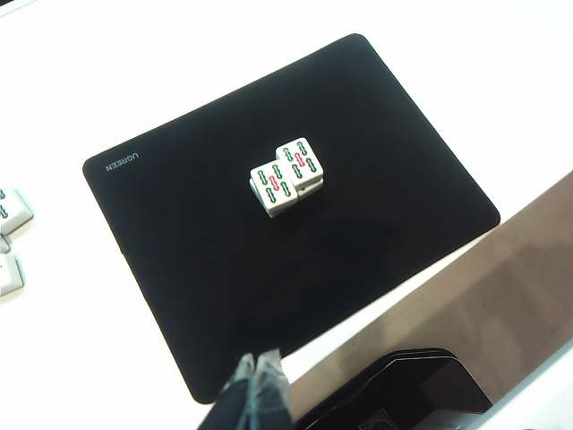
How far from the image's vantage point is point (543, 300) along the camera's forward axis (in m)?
1.226

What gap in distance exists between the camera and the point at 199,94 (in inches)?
18.64

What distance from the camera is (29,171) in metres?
0.437

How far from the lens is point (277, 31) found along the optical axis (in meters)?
0.504

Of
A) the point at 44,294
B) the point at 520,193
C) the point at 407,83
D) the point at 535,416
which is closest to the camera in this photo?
the point at 535,416

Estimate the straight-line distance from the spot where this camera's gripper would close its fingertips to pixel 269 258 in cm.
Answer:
32.1

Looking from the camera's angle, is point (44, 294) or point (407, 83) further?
point (407, 83)

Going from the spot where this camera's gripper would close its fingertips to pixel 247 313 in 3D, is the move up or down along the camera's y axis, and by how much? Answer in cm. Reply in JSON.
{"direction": "down", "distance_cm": 5.8}

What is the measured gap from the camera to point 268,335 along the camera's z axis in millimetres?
393

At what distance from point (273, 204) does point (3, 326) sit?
28.3 centimetres

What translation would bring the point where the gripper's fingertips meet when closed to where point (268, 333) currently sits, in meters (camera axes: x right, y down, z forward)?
(-0.016, 0.076, 0.299)

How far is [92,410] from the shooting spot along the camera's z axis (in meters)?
0.368

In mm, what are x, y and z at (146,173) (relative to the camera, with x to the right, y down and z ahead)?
(-159, -46, 439)

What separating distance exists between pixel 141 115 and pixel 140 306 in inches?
8.44

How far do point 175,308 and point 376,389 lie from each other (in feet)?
2.784

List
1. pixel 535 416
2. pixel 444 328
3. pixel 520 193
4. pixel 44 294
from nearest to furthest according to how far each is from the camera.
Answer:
1. pixel 535 416
2. pixel 44 294
3. pixel 520 193
4. pixel 444 328

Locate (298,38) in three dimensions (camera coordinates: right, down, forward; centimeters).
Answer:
(0.5, -21.8, 50.2)

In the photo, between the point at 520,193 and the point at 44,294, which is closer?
the point at 44,294

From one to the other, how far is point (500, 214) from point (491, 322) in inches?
35.35

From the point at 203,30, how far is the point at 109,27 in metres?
0.113

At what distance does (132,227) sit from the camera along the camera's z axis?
42.0 centimetres

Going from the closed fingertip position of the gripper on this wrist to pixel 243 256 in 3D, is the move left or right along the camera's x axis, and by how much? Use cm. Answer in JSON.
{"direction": "left", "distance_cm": 4.3}

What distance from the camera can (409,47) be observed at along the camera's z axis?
1.652 feet

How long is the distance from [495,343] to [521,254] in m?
0.288

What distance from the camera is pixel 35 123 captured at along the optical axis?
1.492 ft

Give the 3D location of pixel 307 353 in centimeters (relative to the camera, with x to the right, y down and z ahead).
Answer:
(1.3, 13.3, 39.3)
